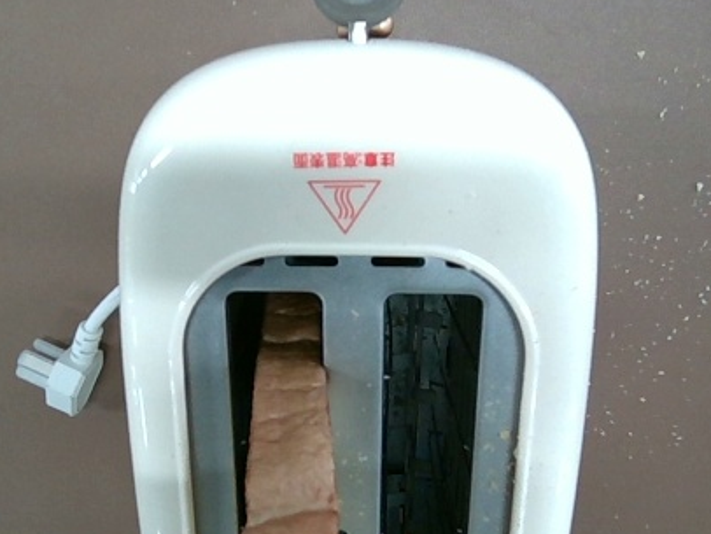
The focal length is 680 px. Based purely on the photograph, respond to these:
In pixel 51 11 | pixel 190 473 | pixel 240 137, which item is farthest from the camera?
pixel 51 11

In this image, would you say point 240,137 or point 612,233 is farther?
point 612,233

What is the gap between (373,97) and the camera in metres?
0.160

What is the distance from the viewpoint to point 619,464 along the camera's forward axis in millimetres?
358

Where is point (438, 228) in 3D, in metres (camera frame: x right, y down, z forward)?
(0.020, -0.009, 0.166)

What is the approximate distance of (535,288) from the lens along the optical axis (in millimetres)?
169

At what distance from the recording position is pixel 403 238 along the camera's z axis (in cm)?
16.7

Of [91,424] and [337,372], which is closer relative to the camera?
[337,372]

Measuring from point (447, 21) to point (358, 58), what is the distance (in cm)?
16.1

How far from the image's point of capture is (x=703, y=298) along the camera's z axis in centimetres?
33.5

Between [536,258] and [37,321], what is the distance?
27.5 centimetres

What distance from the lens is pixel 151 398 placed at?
0.587 ft

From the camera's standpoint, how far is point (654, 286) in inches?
13.17

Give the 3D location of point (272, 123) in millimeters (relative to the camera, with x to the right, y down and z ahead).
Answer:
(-19, -33, 160)

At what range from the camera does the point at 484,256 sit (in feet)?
0.550

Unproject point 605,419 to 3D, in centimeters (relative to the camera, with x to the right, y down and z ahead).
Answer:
(13.0, 8.0, 35.2)

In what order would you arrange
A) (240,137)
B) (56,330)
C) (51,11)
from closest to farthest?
1. (240,137)
2. (51,11)
3. (56,330)

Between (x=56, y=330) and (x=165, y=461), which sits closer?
(x=165, y=461)

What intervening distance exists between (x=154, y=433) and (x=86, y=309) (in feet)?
0.597

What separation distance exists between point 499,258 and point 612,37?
0.189 meters

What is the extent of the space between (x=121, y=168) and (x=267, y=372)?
190mm

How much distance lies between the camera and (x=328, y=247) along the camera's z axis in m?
0.168
